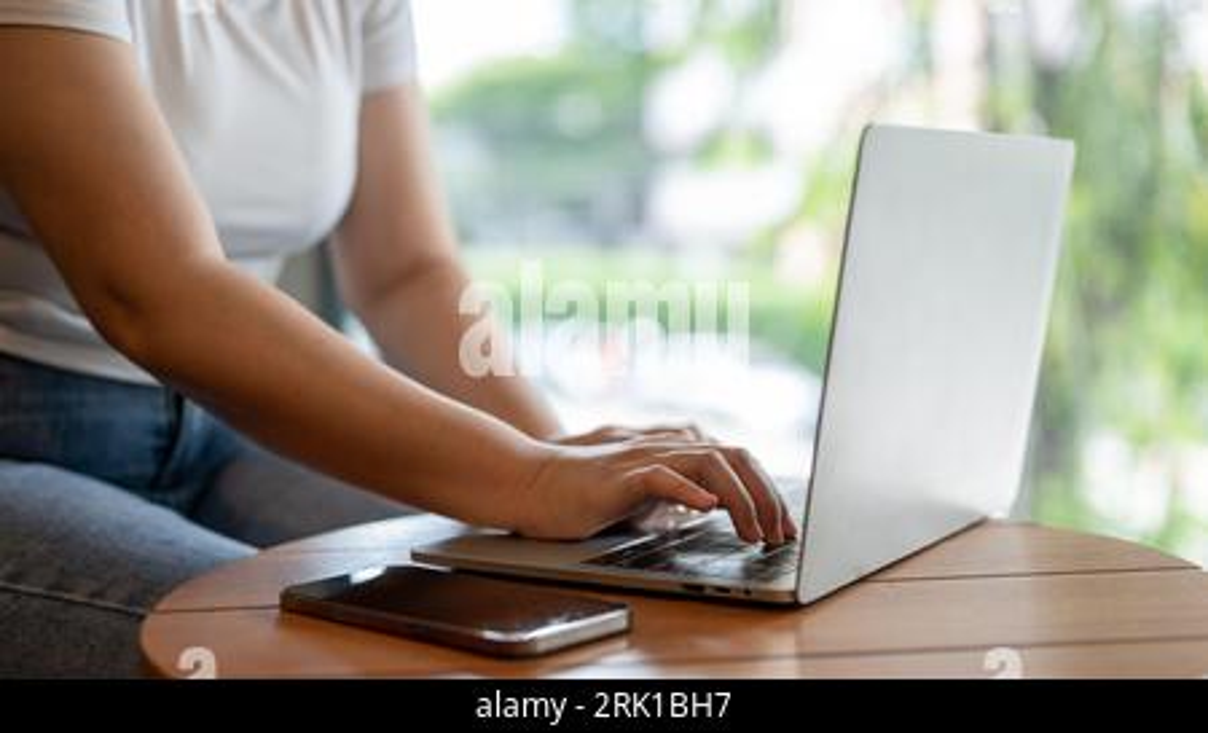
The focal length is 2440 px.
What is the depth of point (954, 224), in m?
1.10
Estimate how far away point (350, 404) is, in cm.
116.8
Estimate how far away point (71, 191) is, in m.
1.21
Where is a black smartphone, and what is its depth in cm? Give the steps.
Location: (460, 610)
Endpoints: (283, 592), (629, 626)
Size in pixels = √((629 - 283)² + (626 - 592)²) = 348 px
Actual size ≈ 14.8 cm
Distance from the camera = focal length × actual size / size in pixels = 2440 × 14.8 / 348 = 103.8 cm
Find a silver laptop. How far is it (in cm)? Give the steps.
Location: (881, 385)
Endpoints: (688, 589), (1069, 143)
Size in pixels = √((1069 - 688)² + (589 - 143)²) = 587 px
Actual size ≈ 26.6 cm
Distance from the camera = focal length × actual size / size in pixels = 2440 × 26.6 / 587 = 110.6 cm
